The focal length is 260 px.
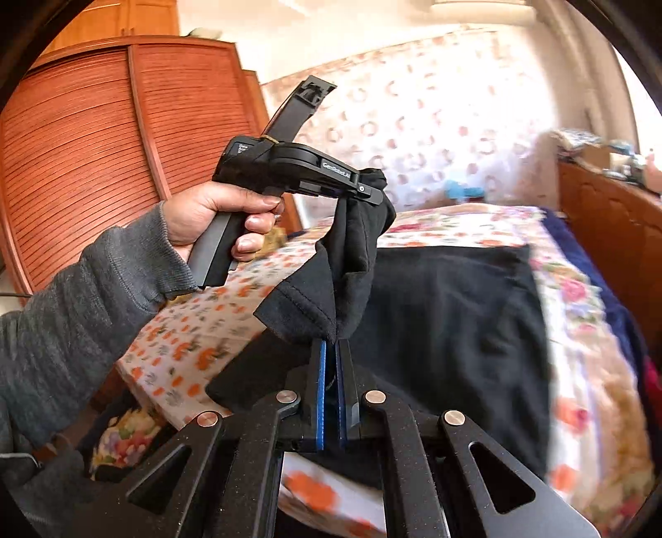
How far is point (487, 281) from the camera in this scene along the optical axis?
0.258 m

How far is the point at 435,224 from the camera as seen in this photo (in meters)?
1.129

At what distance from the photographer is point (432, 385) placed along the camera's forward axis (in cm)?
17.4

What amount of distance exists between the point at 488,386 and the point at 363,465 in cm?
10.3

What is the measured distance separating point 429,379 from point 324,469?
0.336ft

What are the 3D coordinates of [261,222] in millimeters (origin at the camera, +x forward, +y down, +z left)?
(173, -42, 47)

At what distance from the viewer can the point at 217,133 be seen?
1.067m

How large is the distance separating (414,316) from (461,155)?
1.990 meters

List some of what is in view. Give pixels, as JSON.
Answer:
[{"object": "bed cover", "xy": [198, 331]}, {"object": "grey sleeve", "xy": [83, 311]}, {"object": "slatted wooden wardrobe", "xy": [83, 165]}]

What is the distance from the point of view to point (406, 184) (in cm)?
196.9

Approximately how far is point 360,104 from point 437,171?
83.7cm

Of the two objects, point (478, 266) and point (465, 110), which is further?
point (465, 110)

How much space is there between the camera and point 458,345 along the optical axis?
19.7 cm

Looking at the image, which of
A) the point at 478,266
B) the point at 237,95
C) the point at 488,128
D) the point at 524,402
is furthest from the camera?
the point at 488,128

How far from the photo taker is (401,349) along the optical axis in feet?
0.715

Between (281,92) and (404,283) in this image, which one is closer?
(404,283)

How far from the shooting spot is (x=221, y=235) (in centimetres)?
16.3

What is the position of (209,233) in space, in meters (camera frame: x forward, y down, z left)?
(0.158, -0.033, 0.080)
